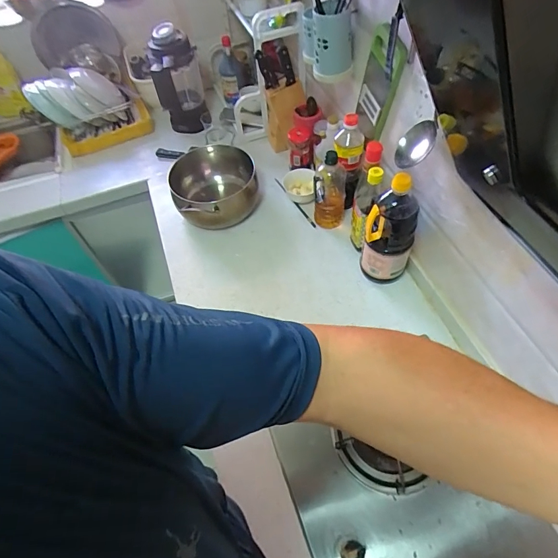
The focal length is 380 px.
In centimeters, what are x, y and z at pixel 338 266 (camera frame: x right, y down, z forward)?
(14.9, -3.2, 95.9)

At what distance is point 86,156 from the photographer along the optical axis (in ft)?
4.284

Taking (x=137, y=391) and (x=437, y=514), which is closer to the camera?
(x=137, y=391)

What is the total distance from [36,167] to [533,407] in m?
1.570

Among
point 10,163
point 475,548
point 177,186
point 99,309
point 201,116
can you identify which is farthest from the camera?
point 10,163

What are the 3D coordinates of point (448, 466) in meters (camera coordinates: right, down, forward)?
(0.115, 0.127, 0.259)

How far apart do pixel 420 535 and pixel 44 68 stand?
188.1 centimetres

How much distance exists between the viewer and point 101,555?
0.601ft

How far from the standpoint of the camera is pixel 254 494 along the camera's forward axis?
71.4cm

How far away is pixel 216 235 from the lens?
3.595 feet

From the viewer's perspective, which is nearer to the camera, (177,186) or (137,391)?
(137,391)

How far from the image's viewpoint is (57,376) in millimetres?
187

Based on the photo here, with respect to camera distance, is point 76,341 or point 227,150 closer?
point 76,341

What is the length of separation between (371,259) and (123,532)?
78.6cm

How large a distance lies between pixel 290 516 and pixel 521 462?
1.855 feet

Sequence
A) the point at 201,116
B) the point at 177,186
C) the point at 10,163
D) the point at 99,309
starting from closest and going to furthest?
the point at 99,309 → the point at 177,186 → the point at 201,116 → the point at 10,163

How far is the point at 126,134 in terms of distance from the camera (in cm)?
137.9

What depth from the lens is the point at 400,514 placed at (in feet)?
2.203

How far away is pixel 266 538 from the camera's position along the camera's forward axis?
2.238ft

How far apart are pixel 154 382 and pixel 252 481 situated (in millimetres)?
595

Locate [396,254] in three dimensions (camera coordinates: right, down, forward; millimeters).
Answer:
(260, -53, 850)

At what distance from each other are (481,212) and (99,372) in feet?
2.307

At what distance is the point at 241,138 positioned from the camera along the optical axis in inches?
52.52
